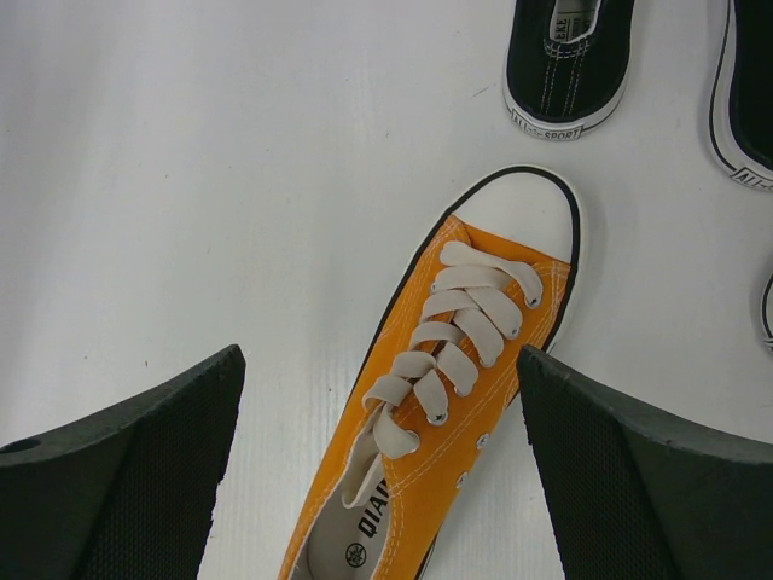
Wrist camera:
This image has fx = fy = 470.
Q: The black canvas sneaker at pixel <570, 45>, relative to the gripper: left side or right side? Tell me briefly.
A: Right, I think.
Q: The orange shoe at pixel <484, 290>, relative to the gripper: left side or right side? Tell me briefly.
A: Right, I think.
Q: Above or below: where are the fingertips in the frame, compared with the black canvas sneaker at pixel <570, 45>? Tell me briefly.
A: In the frame, the fingertips are below the black canvas sneaker at pixel <570, 45>.
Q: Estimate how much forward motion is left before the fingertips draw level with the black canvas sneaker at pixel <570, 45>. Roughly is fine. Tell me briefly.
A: 13 centimeters along the approach axis.
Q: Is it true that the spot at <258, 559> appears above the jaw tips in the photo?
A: No.
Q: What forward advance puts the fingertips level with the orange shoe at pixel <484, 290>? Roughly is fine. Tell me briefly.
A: Approx. 6 centimeters.
